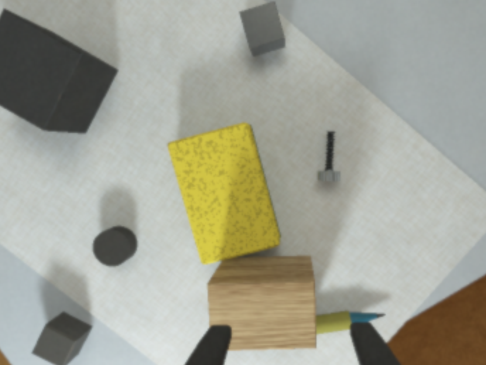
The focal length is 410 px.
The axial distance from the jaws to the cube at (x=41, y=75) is 0.171 m.
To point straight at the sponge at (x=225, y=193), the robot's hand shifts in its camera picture up.
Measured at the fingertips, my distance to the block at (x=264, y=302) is 0.165 m.
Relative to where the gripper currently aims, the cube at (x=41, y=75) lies 0.170 m left and 0.101 m up.
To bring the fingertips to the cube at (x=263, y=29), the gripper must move 0.019 m left, 0.139 m up and 0.202 m forward.
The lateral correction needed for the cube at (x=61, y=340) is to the left.
